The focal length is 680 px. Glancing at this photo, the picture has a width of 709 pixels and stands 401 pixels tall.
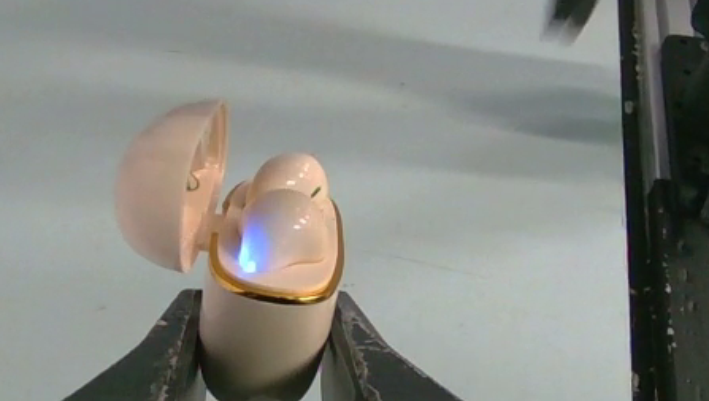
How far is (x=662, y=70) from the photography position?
0.613 meters

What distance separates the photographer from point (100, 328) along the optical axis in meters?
0.442

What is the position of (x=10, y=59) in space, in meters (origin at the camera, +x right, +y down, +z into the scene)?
(-0.325, -0.134, 0.615)

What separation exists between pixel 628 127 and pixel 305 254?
0.521 metres

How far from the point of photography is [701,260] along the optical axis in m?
0.490

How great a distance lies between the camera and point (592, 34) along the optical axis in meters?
0.649

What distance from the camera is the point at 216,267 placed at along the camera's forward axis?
0.106 metres

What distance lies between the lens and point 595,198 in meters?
0.528

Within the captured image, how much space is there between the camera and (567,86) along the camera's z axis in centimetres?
60.4

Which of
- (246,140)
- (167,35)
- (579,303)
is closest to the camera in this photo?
(579,303)

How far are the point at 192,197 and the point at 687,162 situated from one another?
0.508 m

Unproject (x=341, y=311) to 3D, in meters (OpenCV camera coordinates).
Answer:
(-0.003, 0.021, 0.128)

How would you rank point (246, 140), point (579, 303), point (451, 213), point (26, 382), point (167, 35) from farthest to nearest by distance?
point (167, 35) → point (246, 140) → point (451, 213) → point (579, 303) → point (26, 382)

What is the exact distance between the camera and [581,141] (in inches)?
22.19

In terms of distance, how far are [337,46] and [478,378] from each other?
333mm

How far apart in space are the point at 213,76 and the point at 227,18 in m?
0.085

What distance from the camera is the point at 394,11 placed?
0.664 metres

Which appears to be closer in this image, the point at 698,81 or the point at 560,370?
the point at 560,370

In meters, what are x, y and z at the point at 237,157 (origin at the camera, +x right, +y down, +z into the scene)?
(-0.095, -0.034, 0.542)

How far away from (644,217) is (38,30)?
563 mm

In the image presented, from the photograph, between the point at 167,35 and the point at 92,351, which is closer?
the point at 92,351

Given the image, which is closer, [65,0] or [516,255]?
[516,255]

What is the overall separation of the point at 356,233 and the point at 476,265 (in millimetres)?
87
